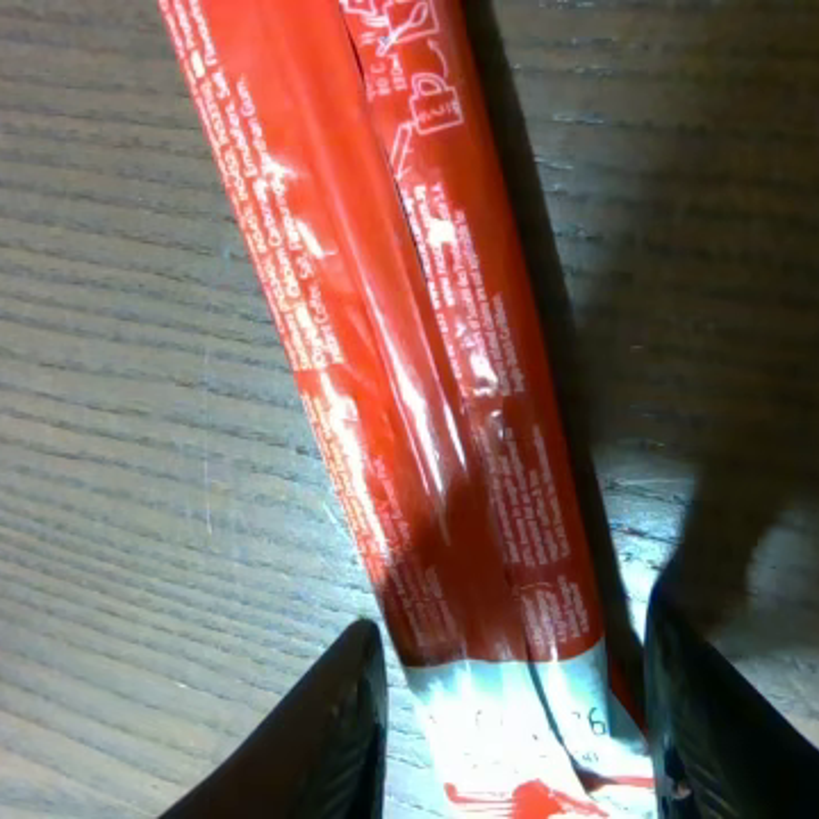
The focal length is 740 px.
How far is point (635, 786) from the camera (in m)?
0.097
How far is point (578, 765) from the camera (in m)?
0.096
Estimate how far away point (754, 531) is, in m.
0.087
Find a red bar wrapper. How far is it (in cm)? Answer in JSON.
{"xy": [399, 299], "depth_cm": 7.8}
